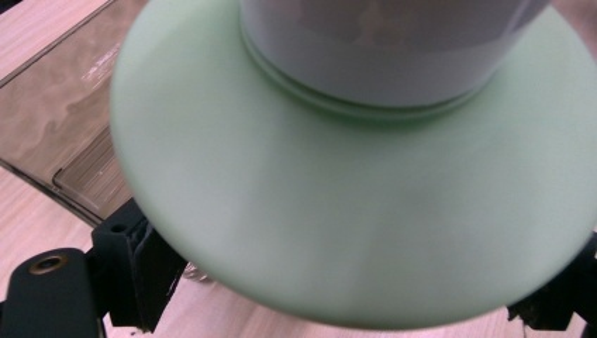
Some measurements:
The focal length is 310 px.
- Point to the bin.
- (64, 120)
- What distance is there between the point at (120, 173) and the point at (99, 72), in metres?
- 0.077 m
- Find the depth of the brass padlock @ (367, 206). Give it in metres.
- I don't see any brass padlock in this image.
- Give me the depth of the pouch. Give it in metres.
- I don't see any pouch in this image.
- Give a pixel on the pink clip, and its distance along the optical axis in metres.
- There isn't a pink clip in this view.
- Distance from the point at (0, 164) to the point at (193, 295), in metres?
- 0.128 m
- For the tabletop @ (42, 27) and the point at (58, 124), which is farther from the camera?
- the tabletop @ (42, 27)
